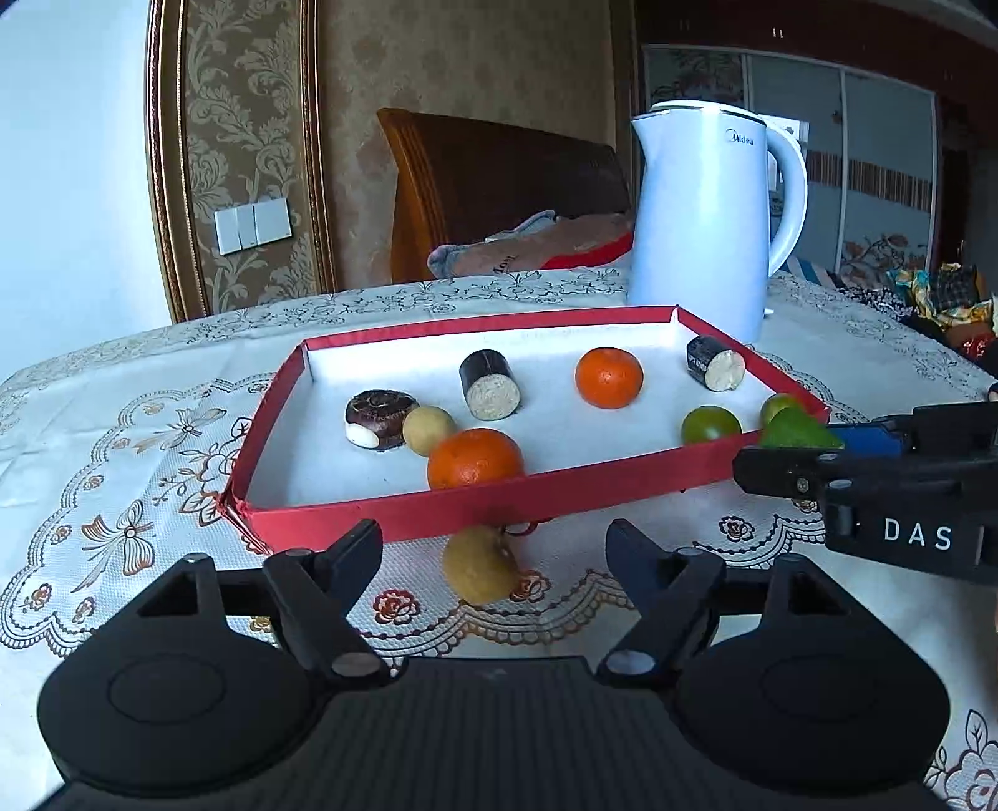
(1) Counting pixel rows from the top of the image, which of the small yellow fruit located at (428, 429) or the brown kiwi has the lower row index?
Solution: the small yellow fruit
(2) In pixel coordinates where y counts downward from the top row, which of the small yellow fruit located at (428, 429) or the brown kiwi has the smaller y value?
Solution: the small yellow fruit
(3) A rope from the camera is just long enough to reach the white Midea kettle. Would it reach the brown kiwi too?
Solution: yes
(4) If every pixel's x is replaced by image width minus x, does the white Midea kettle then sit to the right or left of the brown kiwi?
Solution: left
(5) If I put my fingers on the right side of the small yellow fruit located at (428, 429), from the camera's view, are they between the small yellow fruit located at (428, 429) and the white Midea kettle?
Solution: yes
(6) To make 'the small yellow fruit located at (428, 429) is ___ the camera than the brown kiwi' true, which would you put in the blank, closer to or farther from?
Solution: farther from
